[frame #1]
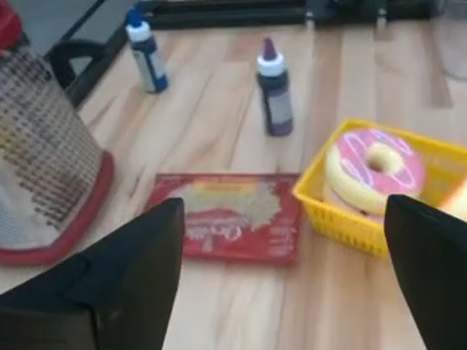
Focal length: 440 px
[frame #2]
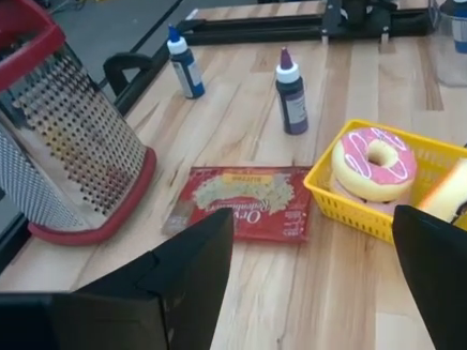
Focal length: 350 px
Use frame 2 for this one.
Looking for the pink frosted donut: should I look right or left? right
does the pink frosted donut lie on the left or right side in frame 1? right
